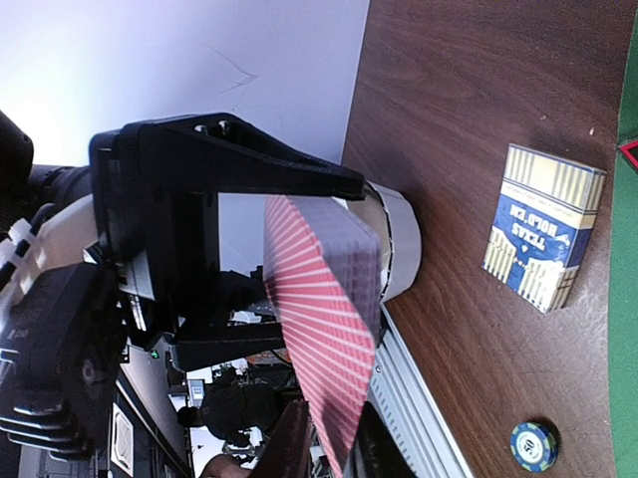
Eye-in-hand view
Question: For this photo, is point (472, 43) or point (347, 435) closer to the camera?
Answer: point (347, 435)

Question: Looking from the camera, how much further away is point (188, 74) than point (564, 157)? (Unit: millimeters) Number only.
Answer: 275

Question: Looking at this photo, what's the depth of point (246, 118)? (Unit: millimeters) Number only.
Answer: 513

Question: How far apart are point (390, 21) and point (160, 326) in real space, point to point? (Unit: millimeters) Number only.
Answer: 397

Question: Give the range difference of point (390, 21) relative to point (160, 326). (Unit: millimeters) Number only.
Answer: 201

Question: How much is the distance from point (246, 118) to point (564, 157)? (Unit: millimeters) Number only.
Answer: 462

